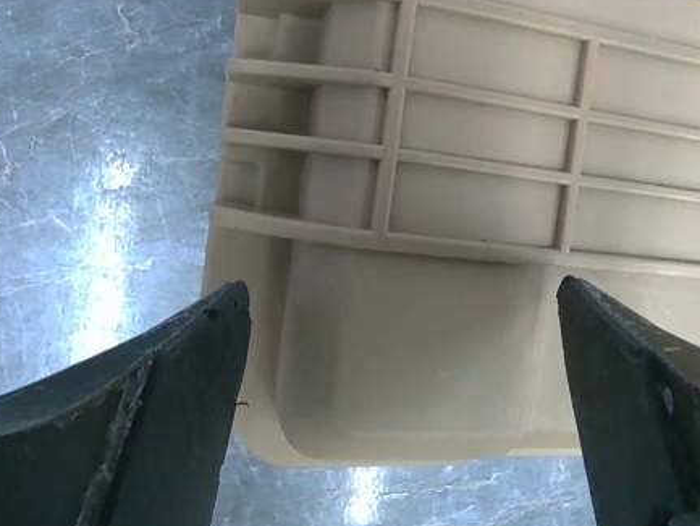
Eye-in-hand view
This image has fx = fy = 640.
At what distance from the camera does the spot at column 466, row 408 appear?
I'd estimate 15.4 cm.

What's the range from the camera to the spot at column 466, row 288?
Looks like 14.9 cm.

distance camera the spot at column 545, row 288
It's roughly 15.3 cm from the lens.

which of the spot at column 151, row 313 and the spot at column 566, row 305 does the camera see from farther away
Looks like the spot at column 151, row 313.

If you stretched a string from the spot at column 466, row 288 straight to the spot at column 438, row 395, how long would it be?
Looks like 2.6 cm.

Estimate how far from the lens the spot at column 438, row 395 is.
The depth is 15.2 cm.

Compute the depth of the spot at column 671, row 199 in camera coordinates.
Its depth is about 15.6 cm.

